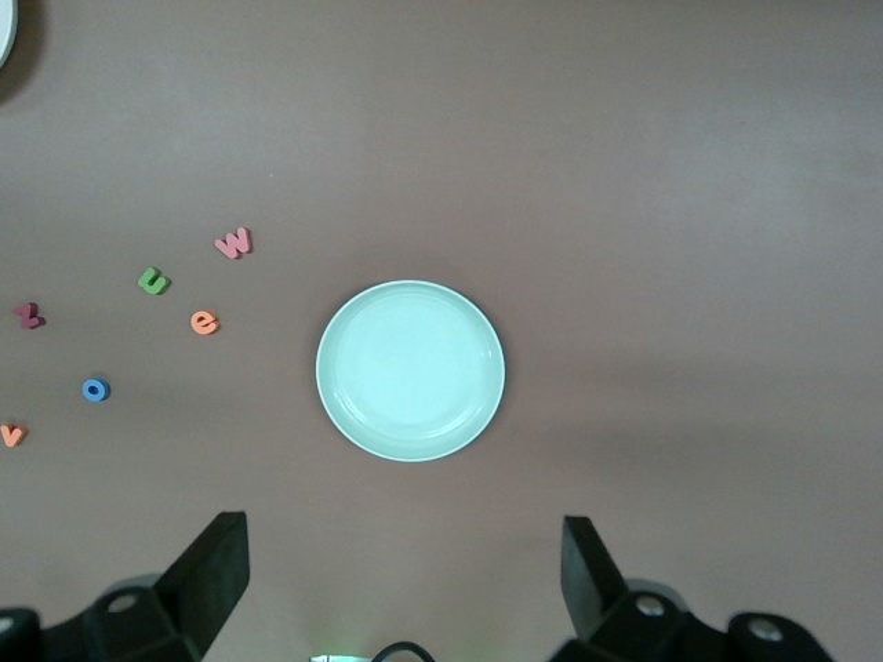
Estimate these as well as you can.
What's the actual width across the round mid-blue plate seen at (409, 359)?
8 in
